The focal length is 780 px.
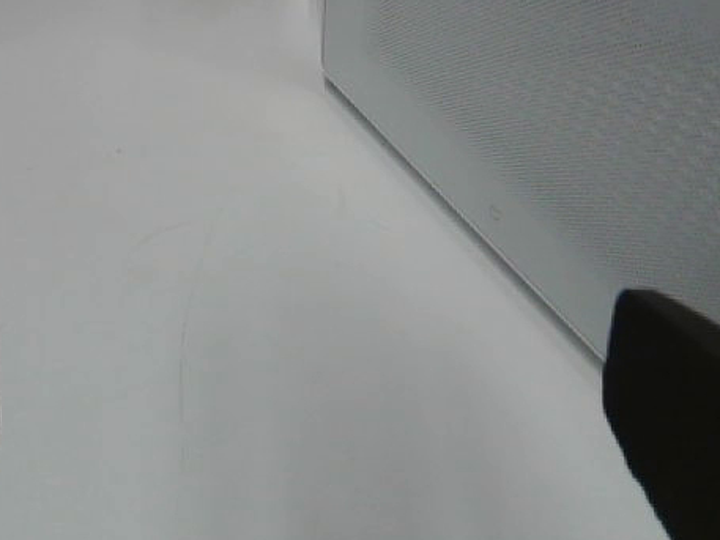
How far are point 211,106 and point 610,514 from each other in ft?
1.11

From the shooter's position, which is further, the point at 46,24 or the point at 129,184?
the point at 46,24

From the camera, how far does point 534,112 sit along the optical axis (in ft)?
1.21

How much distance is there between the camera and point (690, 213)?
31.9 centimetres

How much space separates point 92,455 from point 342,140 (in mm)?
249

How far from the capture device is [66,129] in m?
0.50

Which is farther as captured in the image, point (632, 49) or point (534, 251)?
point (534, 251)

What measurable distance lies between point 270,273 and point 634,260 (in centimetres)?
19.0

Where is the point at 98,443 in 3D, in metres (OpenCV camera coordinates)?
(-0.125, 0.082, 0.373)

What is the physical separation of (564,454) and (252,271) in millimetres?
185

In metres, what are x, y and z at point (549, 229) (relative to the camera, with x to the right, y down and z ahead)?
(0.094, -0.021, 0.398)

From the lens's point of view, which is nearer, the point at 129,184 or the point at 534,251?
the point at 534,251

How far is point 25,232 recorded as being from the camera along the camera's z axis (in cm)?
44.5

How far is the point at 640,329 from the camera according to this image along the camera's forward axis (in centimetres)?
11.6

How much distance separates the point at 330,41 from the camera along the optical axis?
509 mm

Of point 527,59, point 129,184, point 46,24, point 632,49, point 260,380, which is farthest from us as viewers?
point 46,24

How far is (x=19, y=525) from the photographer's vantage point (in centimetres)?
34.9

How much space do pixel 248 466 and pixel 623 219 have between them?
0.20 metres

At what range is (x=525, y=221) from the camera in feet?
1.35

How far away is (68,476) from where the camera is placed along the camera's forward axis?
36.3 cm

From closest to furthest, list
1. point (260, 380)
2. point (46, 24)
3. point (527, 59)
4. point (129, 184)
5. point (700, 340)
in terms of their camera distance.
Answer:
1. point (700, 340)
2. point (527, 59)
3. point (260, 380)
4. point (129, 184)
5. point (46, 24)

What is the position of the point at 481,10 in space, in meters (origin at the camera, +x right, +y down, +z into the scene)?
(0.058, -0.124, 0.368)

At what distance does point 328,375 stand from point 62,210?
0.19m
